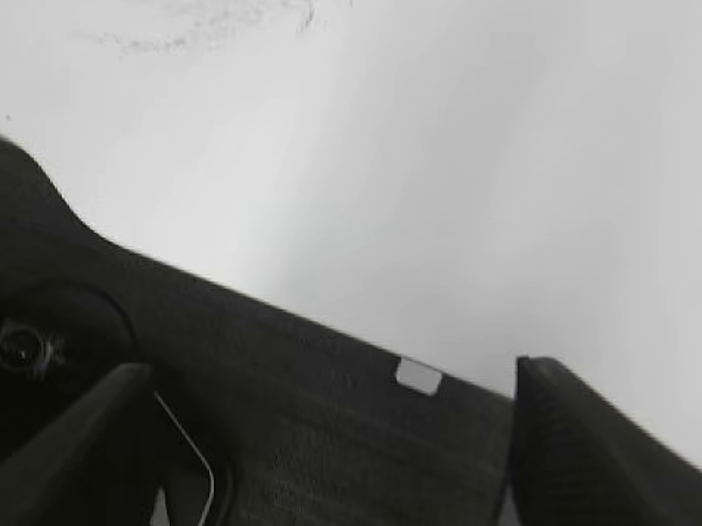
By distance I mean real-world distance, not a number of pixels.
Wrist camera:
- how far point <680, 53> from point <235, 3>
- about 8.0 inches
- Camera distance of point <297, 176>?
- about 12.4 inches
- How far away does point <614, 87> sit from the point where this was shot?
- about 13.0 inches
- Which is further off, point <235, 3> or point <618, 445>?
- point <235, 3>
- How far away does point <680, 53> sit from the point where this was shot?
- about 13.2 inches
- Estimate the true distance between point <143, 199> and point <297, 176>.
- about 2.6 inches
